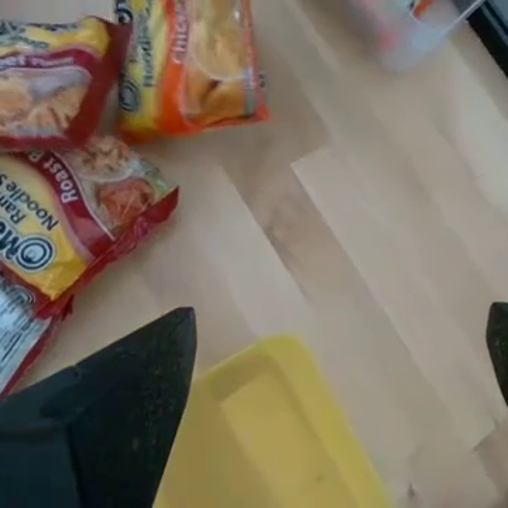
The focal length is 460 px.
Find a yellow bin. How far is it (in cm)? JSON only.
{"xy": [265, 453], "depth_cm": 31.3}
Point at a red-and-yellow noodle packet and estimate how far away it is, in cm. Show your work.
Position in the image: (191, 91)
Endpoints: (123, 70), (257, 67)
Apparent size = sqrt((257 - 123)^2 + (70 - 67)^2) = 134 px
True size ≈ 9.4 cm
Distance from the camera = focal length * true size / apparent size = 460 * 9.4 / 134 = 32.3 cm
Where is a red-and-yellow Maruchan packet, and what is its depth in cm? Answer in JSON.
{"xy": [52, 210], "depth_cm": 28.0}
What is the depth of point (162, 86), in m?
0.305
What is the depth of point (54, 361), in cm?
29.9
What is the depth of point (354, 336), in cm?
34.7
